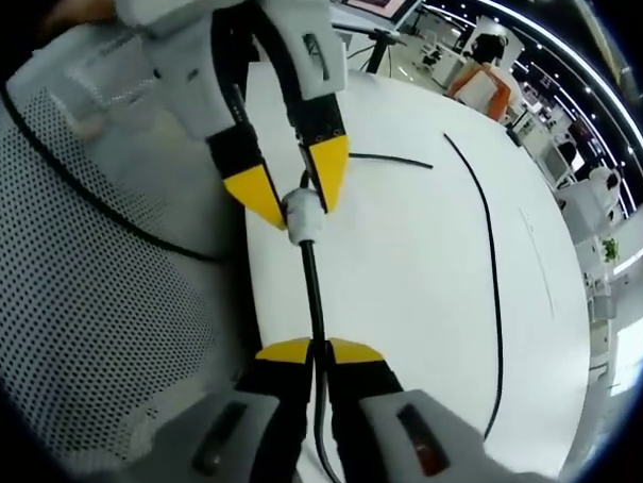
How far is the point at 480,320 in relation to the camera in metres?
0.225

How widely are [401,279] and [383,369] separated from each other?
160 mm

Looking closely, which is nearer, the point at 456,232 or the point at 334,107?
the point at 334,107

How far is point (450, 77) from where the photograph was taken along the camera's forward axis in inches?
109.86

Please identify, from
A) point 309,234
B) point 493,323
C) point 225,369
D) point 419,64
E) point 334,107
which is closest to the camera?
point 334,107

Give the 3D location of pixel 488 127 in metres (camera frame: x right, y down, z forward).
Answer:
(0.608, -0.418, 0.571)

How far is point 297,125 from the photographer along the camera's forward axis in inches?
3.65

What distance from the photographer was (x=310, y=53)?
0.068m

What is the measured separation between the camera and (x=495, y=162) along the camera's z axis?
0.436 m

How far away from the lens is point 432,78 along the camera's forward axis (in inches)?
125.10

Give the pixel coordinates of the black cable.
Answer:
(311,293)

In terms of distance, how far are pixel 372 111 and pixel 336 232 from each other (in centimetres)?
27.7

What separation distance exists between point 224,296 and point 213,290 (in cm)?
1.3

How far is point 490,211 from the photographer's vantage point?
325 millimetres

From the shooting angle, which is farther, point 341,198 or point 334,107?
point 341,198

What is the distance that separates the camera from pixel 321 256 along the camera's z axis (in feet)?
0.699

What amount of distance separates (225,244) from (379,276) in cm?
15.6

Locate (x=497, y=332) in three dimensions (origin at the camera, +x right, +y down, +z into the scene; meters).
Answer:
(0.248, 0.128, 0.224)
